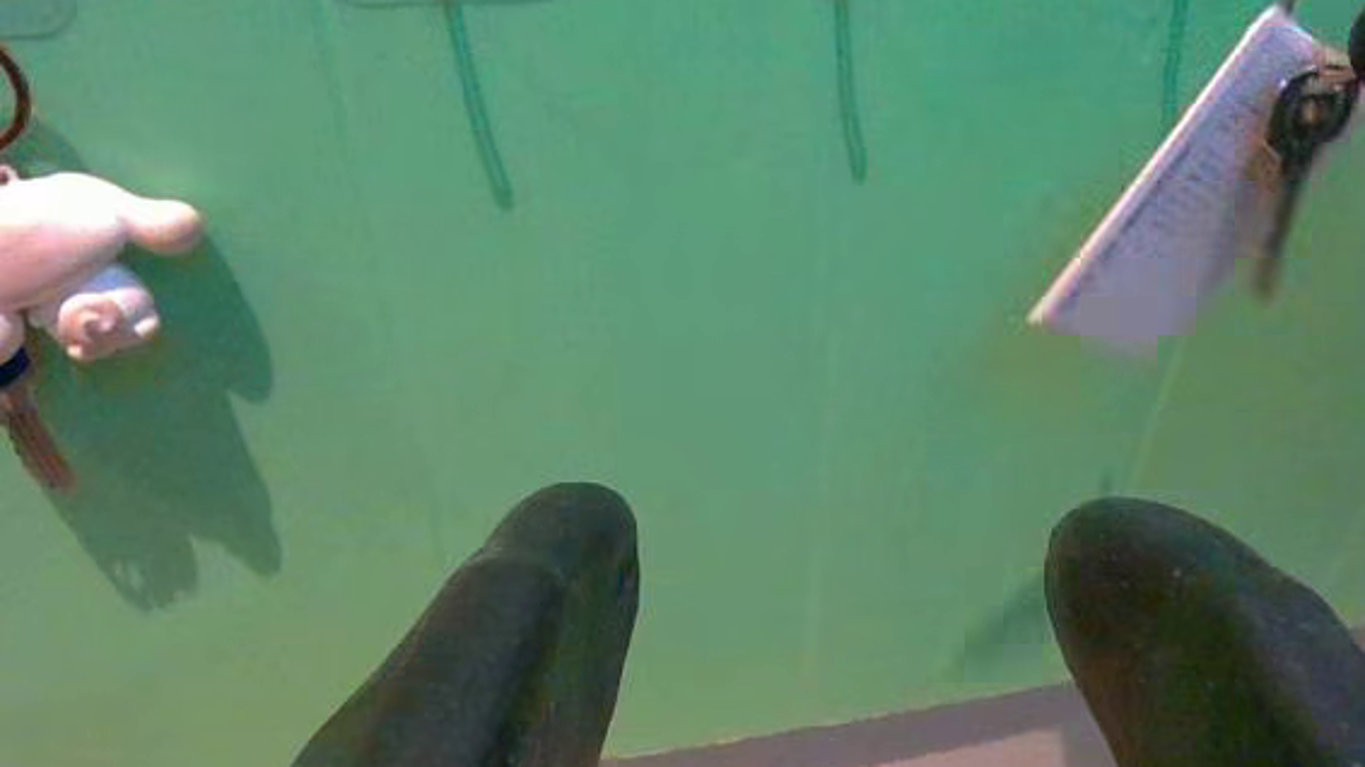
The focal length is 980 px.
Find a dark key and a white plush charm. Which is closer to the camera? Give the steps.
Dark key: at (1315, 102), depth: about 24.9 cm
White plush charm: at (66, 223), depth: about 19.7 cm
Comparison: 19.7 < 24.9
Answer: white plush charm
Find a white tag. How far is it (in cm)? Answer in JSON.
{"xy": [1192, 215], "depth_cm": 27.6}
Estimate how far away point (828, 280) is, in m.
0.273
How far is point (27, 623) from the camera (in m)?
0.273
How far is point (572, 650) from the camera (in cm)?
7.5
